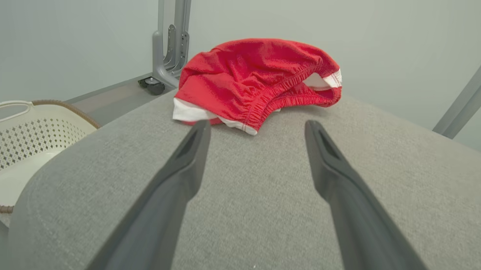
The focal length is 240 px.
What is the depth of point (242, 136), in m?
0.307
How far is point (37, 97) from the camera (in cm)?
65.4
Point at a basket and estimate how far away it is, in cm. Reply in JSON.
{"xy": [8, 151], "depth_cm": 59.9}
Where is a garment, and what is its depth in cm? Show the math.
Location: (255, 79)
Edges: (179, 84), (341, 90)
Size in the image = sqrt((341 - 179)^2 + (90 - 84)^2) = 162 px
True size: about 24.1 cm
Depth = focal length * true size / size in the image = 240 * 24.1 / 162 = 35.7 cm
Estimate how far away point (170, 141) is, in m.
0.280
